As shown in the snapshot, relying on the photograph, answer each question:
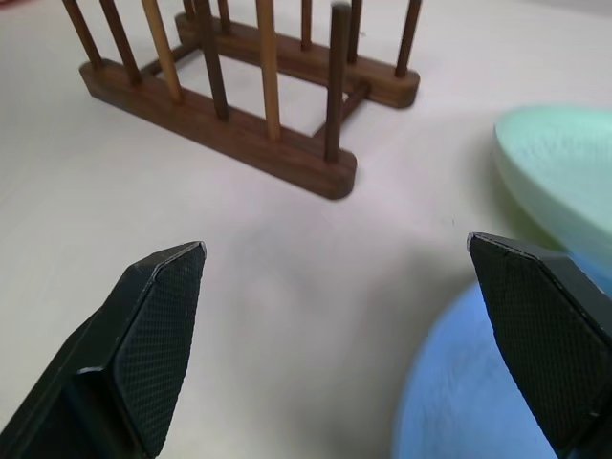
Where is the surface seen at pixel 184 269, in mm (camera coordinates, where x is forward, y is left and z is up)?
(87, 27, -9)

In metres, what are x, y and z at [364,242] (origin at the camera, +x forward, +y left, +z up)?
(0.196, -0.033, -0.007)

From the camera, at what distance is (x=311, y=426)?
0.141 metres

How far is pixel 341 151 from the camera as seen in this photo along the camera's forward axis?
0.722ft

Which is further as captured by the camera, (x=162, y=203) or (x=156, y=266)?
(x=162, y=203)

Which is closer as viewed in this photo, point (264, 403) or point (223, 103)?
point (264, 403)

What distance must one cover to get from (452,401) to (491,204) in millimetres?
122

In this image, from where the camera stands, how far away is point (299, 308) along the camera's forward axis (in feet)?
0.565

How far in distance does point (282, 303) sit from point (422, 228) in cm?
8.5

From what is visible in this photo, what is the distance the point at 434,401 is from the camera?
5.11 inches

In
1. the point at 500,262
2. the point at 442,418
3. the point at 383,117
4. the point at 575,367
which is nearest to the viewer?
the point at 575,367

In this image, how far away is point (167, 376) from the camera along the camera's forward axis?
0.245 feet

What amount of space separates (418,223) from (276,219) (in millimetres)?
76

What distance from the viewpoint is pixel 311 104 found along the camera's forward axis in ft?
0.908

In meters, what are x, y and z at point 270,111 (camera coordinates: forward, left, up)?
(0.213, 0.017, 0.067)

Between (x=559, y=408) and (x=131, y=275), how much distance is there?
0.083 m

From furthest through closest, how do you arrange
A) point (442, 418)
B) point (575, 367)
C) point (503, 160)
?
point (503, 160), point (442, 418), point (575, 367)

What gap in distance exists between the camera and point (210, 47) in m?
0.209

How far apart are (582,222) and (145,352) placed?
0.572ft

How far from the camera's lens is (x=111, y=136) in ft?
0.827

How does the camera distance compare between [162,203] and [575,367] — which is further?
[162,203]

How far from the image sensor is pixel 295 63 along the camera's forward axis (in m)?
0.294
